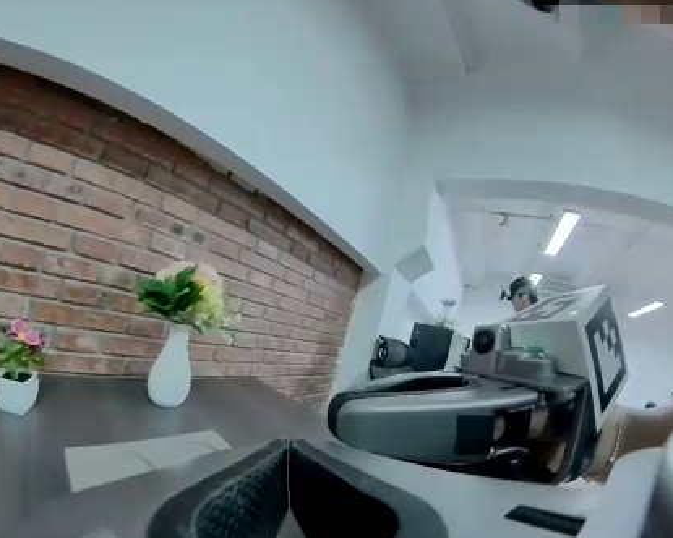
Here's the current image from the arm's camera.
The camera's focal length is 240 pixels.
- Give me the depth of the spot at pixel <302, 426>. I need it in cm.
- 54.5 centimetres, roughly.
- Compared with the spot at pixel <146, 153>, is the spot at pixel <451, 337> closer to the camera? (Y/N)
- N
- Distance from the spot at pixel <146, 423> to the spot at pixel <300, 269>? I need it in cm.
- The distance is about 81.2 centimetres.
